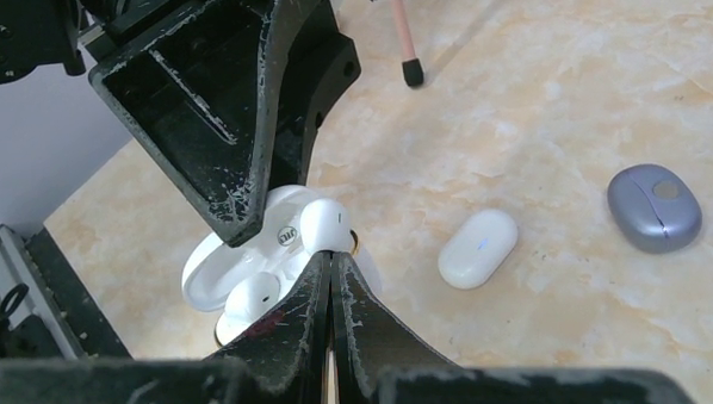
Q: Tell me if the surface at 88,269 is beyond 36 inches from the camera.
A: No.
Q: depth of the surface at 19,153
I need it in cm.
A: ~65.2 centimeters.
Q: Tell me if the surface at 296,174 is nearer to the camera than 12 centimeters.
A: No.
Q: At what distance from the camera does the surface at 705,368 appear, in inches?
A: ~11.6 inches.
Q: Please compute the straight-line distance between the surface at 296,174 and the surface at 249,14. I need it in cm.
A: ~6.2 centimeters.
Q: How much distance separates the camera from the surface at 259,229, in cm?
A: ~15.4 centimeters.
